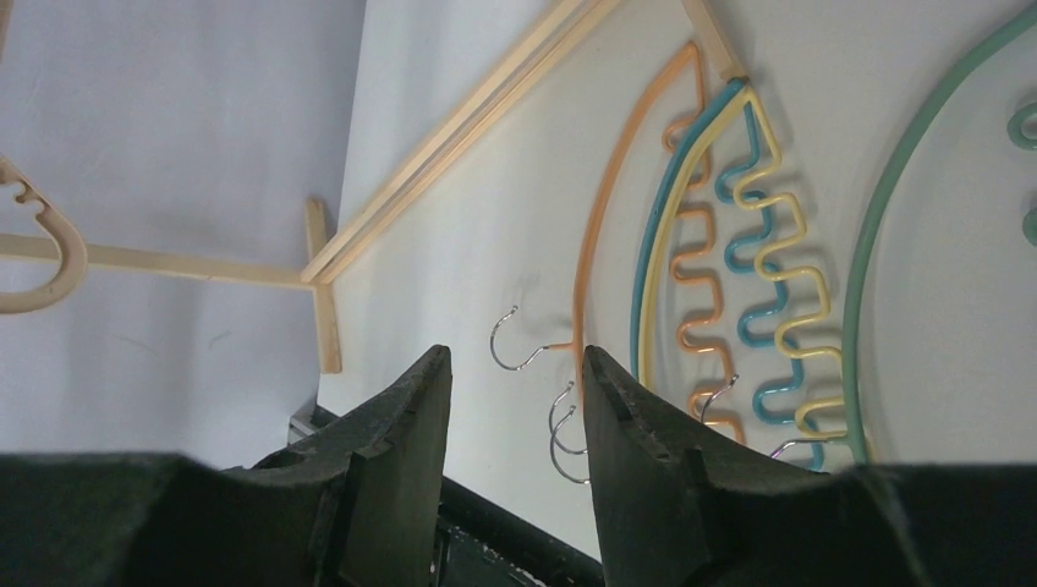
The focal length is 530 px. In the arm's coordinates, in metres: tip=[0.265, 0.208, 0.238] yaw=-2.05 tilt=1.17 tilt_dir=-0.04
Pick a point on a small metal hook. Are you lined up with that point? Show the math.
Small metal hook: pixel (512, 367)
Spot straight below the gripper: (791, 349)
Error right in the picture ≈ -0.243 m
Error up in the picture ≈ -0.019 m
Picture right, in the arm's axes = (cos(yaw), sin(yaw)) = (cos(-2.05), sin(-2.05)) = (-0.461, -0.887)
Picture up, in the arm's axes = (-sin(yaw), cos(yaw)) = (0.887, -0.461)
Move = error right · picture right + error up · picture up = -0.243 · (-0.461, -0.887) + (-0.019) · (0.887, -0.461) = (0.095, 0.224) m
New position = tip + move = (0.265, 0.208) + (0.095, 0.224) = (0.360, 0.432) m
Length of the move = √(0.095² + 0.224²) = 0.243 m
Lined up (within 0.02 m)? 0.243 ≥ 0.02, so no
